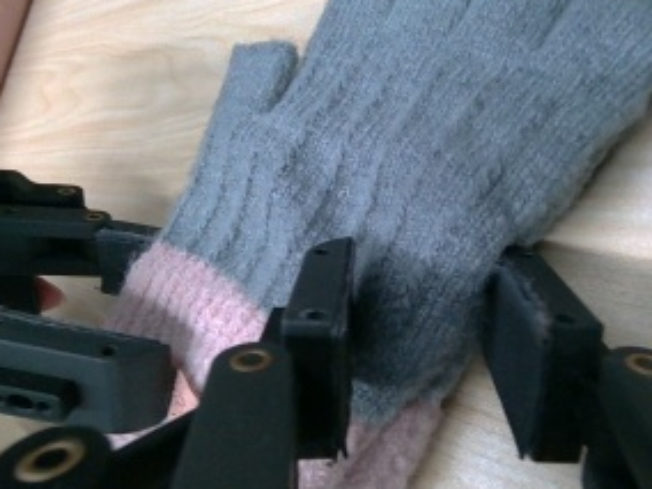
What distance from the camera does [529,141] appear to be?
8.5cm

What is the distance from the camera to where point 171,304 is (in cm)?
12.4

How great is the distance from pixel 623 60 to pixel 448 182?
3.5 centimetres

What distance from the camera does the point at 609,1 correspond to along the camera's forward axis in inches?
3.26

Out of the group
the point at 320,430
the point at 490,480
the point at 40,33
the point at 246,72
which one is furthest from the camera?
the point at 40,33

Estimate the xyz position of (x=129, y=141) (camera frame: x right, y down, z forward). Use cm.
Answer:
(-8.8, -4.7, 23.4)

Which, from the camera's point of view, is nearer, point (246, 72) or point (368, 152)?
point (368, 152)

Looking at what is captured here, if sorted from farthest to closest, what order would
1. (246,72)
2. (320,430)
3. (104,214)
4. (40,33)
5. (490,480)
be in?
(40,33) > (104,214) > (246,72) > (490,480) > (320,430)

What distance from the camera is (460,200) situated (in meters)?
0.09

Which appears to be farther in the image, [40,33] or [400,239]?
[40,33]

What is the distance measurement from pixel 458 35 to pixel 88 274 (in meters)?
0.14

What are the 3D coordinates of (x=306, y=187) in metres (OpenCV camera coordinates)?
(-0.004, -0.013, 0.113)

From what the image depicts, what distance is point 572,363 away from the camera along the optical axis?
0.214 ft

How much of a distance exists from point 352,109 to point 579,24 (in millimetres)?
49

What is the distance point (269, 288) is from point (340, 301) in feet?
0.12

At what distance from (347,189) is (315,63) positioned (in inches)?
1.68

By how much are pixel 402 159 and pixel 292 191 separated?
29mm

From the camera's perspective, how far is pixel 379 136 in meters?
0.10

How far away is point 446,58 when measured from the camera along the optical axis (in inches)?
3.90

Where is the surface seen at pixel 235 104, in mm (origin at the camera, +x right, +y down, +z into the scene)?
(-25, -39, 142)

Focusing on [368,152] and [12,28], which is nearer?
[368,152]

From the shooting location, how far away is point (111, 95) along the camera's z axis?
0.26 m

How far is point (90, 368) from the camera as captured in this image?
111 mm
